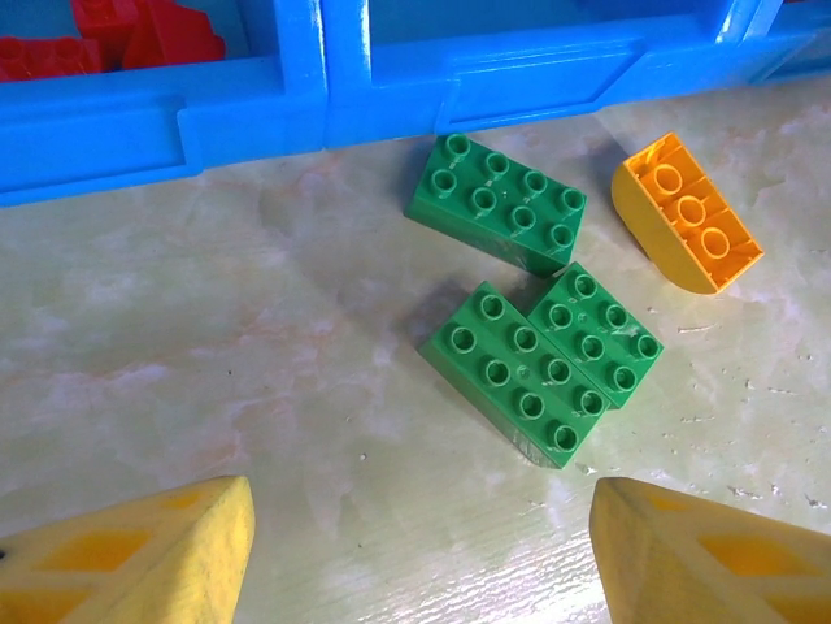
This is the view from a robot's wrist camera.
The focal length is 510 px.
Splitting the image down the middle and listing items per half, on which half's list, left or right, does the orange lego located at <670, 207> not appear? Answer: Left
Which way should the blue tray located at <120, 129> slide to get closer to the centre of the photo, right or left? Answer: Right
Reading this image like a line of English text, which would you reach first, the green brick located at <497, 204> or the orange lego located at <670, 207>? Answer: The green brick
